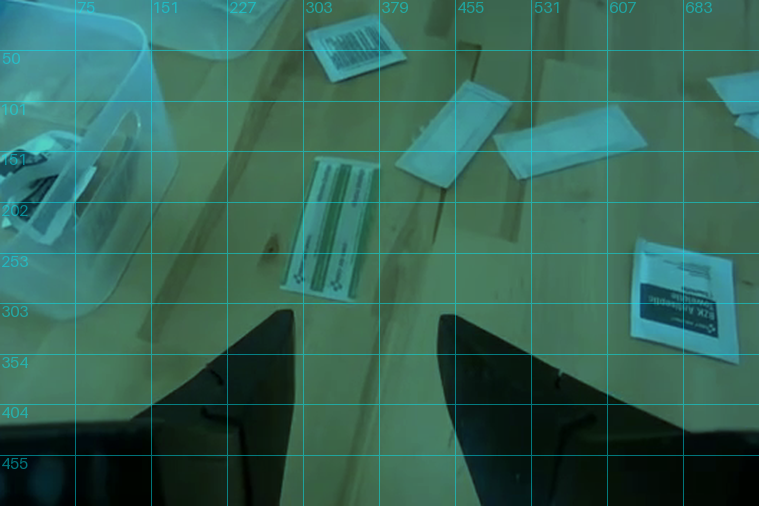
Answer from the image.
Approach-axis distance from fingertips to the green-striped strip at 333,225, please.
Estimated 15.3 centimetres.
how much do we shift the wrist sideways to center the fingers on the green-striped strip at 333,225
Estimate: 0.9 centimetres left.
